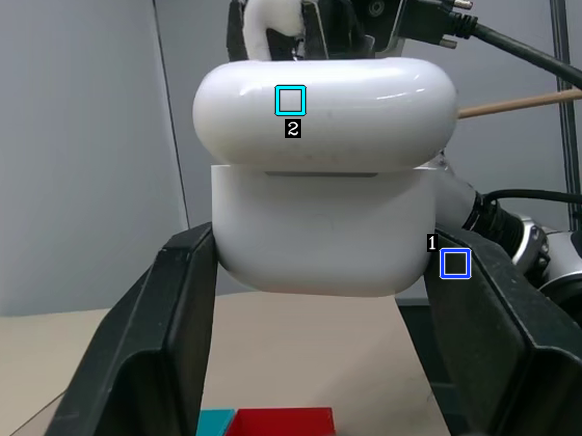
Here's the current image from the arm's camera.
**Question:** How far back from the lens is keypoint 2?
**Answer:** 69 mm

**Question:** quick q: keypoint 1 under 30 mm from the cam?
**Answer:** nope

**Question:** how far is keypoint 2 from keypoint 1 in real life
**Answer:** 44 mm

